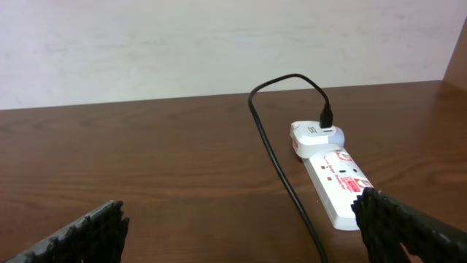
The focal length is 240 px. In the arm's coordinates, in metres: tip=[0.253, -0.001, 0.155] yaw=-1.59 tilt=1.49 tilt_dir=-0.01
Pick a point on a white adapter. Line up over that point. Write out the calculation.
White adapter: pixel (339, 180)
Going straight down, the gripper lands: below the picture
Gap right in the picture ~ 0.131 m
Gap up in the picture ~ 0.168 m
Picture right, in the arm's axes = (cos(yaw), sin(yaw)) = (cos(-1.59), sin(-1.59)) = (-0.019, -1.000)
Picture up, in the arm's axes = (-sin(yaw), cos(yaw)) = (1.000, -0.019)
Move = gap right * picture right + gap up * picture up = 0.131 * (-0.019, -1.000) + 0.168 * (1.000, -0.019) = (0.166, -0.134) m
Target = tip + move = (0.253, -0.001) + (0.166, -0.134) = (0.419, -0.135) m
Length of the move = sqrt(0.166**2 + (-0.134)**2) = 0.213 m
Lined up already (within 0.02 m)? 0.213 >= 0.02, so no
